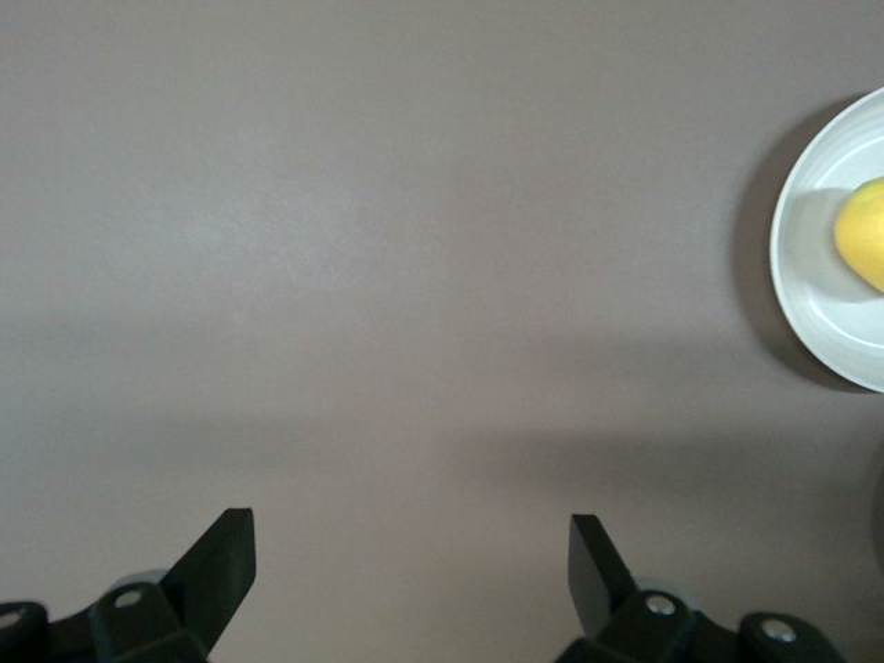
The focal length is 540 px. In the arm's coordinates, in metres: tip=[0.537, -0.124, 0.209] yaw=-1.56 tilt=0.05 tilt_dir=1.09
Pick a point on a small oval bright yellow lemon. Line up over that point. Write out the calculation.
Small oval bright yellow lemon: pixel (861, 220)
Spot straight below the gripper: (446, 406)
Offset right in the picture ~ 0.245 m
Offset up in the picture ~ 0.115 m
Picture right, in the arm's axes = (cos(yaw), sin(yaw)) = (cos(-1.56), sin(-1.56)) = (0.011, -1.000)
Picture up, in the arm's axes = (-sin(yaw), cos(yaw)) = (1.000, 0.011)
Move = offset right * picture right + offset up * picture up = 0.245 * (0.011, -1.000) + 0.115 * (1.000, 0.011) = (0.118, -0.244) m
Target = tip + move = (0.537, -0.124) + (0.118, -0.244) = (0.655, -0.368) m
Distance to move = sqrt(0.118**2 + (-0.244)**2) = 0.271 m
Lined up to begin with (within 0.02 m)? 0.271 >= 0.02, so no
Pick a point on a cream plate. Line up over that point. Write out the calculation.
Cream plate: pixel (833, 310)
Spot straight below the gripper: (446, 406)
Offset right in the picture ~ 0.256 m
Offset up in the picture ~ 0.063 m
Picture right, in the arm's axes = (cos(yaw), sin(yaw)) = (cos(-1.56), sin(-1.56)) = (0.011, -1.000)
Picture up, in the arm's axes = (-sin(yaw), cos(yaw)) = (1.000, 0.011)
Move = offset right * picture right + offset up * picture up = 0.256 * (0.011, -1.000) + 0.063 * (1.000, 0.011) = (0.066, -0.255) m
Target = tip + move = (0.537, -0.124) + (0.066, -0.255) = (0.603, -0.379) m
Distance to move = sqrt(0.066**2 + (-0.255)**2) = 0.263 m
Lined up to begin with (within 0.02 m)? 0.263 >= 0.02, so no
